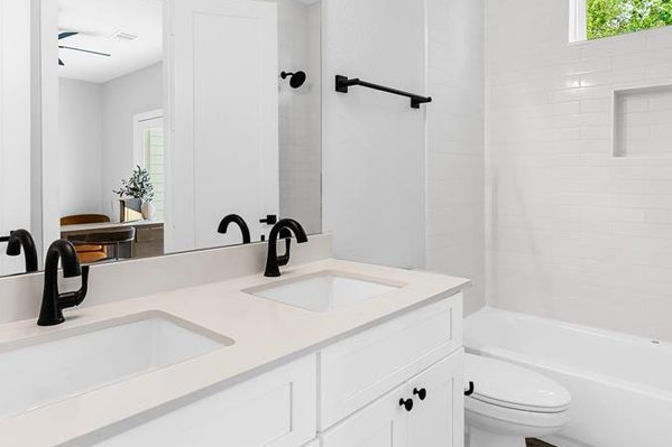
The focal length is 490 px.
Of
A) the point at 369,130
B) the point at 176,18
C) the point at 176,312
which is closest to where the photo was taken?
the point at 176,312

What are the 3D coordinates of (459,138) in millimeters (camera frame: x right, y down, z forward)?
(675, -480, 2789)

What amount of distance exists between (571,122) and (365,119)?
1399 millimetres

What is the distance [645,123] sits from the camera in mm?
2635

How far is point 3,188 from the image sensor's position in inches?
38.1

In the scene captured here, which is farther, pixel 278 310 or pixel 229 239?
pixel 229 239

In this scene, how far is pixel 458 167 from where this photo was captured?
110 inches

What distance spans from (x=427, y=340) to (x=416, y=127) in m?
1.30

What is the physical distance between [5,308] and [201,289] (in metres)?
0.46

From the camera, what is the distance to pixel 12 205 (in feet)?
3.22

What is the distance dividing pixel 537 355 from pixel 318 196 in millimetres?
1808

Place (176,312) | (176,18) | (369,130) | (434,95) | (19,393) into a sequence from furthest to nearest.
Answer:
(434,95) → (369,130) → (176,18) → (176,312) → (19,393)

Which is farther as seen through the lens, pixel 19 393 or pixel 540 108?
pixel 540 108

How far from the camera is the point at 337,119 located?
1.84 meters

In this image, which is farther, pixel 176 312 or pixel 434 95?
pixel 434 95

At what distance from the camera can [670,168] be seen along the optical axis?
8.35 ft

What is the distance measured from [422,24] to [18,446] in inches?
91.8

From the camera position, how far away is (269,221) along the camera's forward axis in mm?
1599

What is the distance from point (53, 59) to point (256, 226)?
76cm

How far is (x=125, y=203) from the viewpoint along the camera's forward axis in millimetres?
1185

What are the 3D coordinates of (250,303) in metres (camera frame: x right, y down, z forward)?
(-0.20, 0.19, 1.17)

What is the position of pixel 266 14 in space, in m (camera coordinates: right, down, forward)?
(-0.23, -0.69, 1.54)

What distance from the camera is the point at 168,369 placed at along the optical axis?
2.49 ft
